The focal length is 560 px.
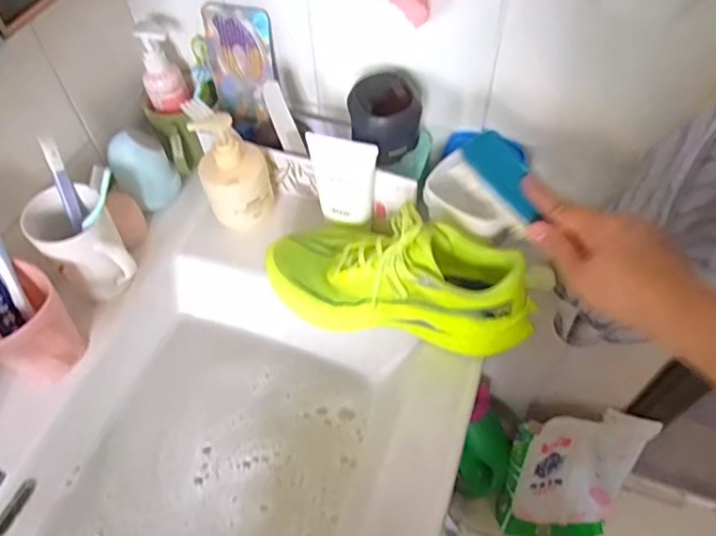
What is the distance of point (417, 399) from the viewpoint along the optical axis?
57.3cm

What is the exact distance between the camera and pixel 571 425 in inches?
42.39

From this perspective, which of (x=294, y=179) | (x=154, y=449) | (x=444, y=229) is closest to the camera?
(x=444, y=229)

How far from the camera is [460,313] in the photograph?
1.778 feet

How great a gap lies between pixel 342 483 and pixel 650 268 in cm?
37.6

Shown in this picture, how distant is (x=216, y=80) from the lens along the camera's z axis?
0.695 metres

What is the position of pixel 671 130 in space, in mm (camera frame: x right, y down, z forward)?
(310, -136, 559)

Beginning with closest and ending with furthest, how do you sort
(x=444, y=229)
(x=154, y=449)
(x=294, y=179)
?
(x=444, y=229), (x=154, y=449), (x=294, y=179)

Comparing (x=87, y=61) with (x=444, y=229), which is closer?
(x=444, y=229)

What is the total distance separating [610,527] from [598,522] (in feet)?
0.095

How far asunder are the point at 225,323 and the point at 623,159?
49.5 centimetres

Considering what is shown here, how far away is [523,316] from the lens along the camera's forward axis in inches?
21.25

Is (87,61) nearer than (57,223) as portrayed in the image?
No

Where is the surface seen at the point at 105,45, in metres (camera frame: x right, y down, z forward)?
(-0.300, -0.265, 0.671)

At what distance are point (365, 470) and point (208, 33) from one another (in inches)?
20.47

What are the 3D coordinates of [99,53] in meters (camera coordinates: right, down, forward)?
(-0.307, -0.254, 0.669)

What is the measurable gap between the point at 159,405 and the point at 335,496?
224mm

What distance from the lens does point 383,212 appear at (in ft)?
2.112

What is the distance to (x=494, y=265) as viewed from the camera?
55.0 cm

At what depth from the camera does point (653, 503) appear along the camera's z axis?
1220 mm

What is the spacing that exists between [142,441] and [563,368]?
0.747 meters

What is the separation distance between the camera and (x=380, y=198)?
62.9 centimetres
